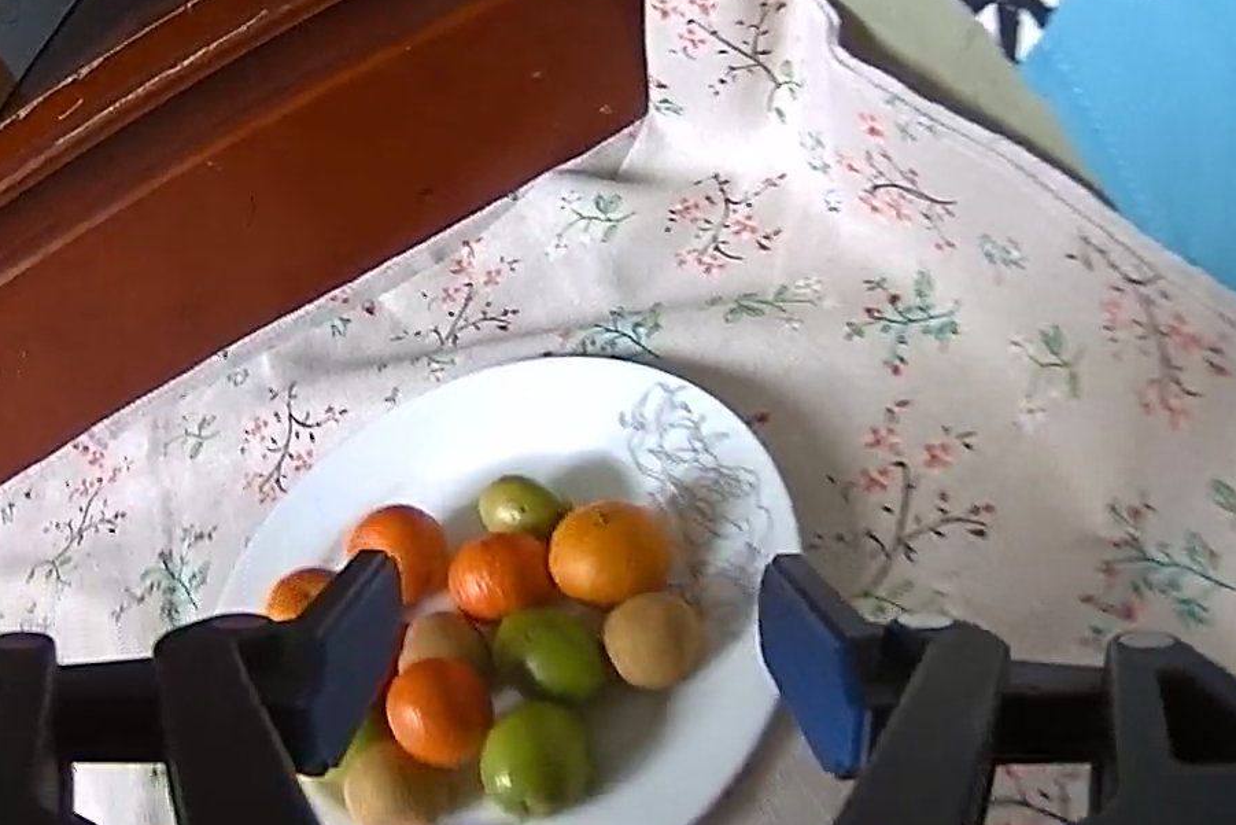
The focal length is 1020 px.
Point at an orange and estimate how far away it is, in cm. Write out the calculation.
Position in the image: (607, 548)
Opposite edges: (549, 554), (670, 554)
Size in pixels = 670 - 549 = 121 px
Actual size ≈ 3.5 cm
Distance = focal length * actual size / size in pixels = 1020 * 3.5 / 121 = 29.5 cm
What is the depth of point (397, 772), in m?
0.261
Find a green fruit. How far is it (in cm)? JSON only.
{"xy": [538, 770], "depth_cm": 24.7}
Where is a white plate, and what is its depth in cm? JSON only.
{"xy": [600, 430], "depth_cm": 34.8}
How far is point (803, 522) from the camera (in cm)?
30.3
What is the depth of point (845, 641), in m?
0.095
